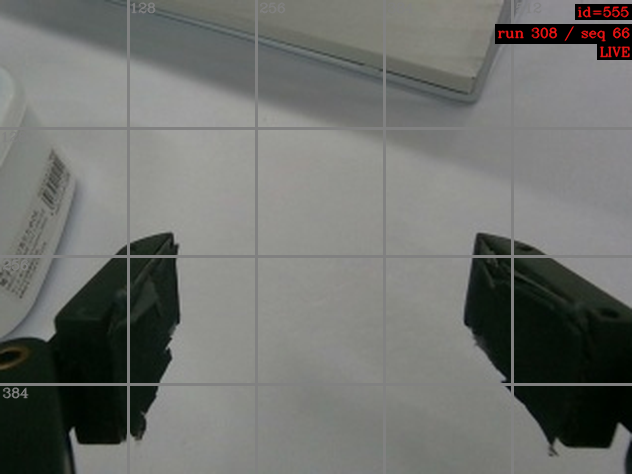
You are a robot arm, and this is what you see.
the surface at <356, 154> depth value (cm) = 22
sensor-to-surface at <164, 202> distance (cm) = 21
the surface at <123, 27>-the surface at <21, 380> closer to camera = surface at <21, 380>
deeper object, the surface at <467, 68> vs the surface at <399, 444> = surface at <467, 68>
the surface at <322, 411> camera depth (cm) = 16
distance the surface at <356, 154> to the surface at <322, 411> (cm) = 12
